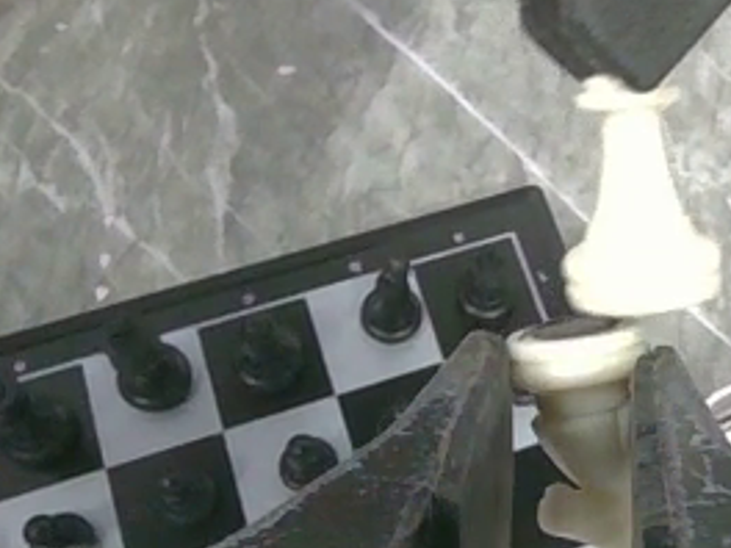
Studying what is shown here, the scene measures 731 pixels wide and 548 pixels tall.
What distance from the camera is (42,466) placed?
0.346m

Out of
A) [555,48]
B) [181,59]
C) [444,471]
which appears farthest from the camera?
[181,59]

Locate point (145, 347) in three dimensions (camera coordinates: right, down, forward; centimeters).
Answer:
(-5.8, 2.0, 35.0)

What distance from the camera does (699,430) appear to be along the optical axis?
109 millimetres

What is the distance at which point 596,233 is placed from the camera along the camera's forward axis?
0.135 meters

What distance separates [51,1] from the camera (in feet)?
1.395

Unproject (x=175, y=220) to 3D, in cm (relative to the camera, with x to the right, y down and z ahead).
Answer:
(-5.6, -1.7, 39.1)

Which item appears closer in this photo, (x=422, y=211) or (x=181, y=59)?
(x=422, y=211)

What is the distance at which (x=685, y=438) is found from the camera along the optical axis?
106 mm

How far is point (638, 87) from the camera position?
12.8cm

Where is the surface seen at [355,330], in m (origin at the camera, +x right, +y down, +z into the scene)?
(-0.001, 0.016, 0.355)

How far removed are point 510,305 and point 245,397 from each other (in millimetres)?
79

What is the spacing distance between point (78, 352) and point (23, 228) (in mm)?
55

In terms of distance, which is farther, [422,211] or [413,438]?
[422,211]

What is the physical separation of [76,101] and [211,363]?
110 mm

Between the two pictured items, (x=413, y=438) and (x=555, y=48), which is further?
(x=555, y=48)

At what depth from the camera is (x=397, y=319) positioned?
34.9cm

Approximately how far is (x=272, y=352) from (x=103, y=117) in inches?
4.28

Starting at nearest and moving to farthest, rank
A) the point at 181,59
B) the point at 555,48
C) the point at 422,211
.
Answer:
the point at 555,48 → the point at 422,211 → the point at 181,59

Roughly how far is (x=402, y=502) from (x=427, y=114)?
1.025 ft

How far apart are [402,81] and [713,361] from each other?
13.9cm

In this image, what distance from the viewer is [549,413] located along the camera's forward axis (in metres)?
0.138

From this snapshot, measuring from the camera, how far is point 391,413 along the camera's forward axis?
337 mm
